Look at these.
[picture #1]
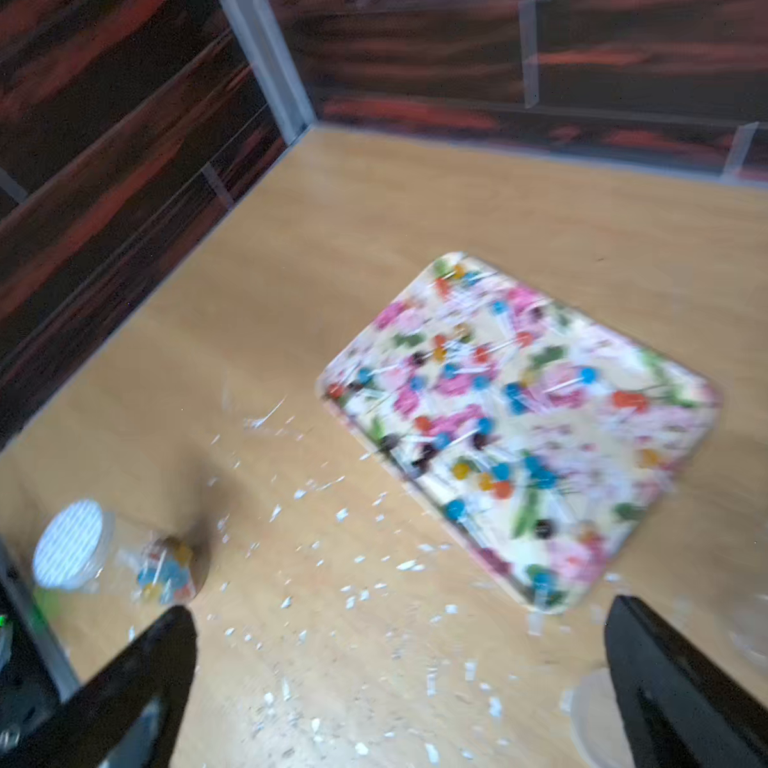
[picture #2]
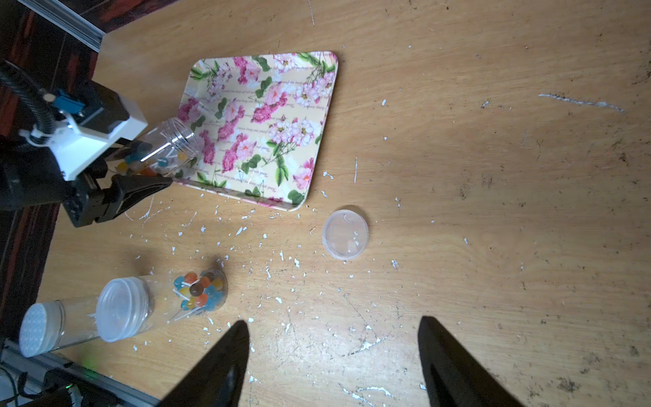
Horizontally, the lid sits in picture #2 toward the left.
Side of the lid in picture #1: left.
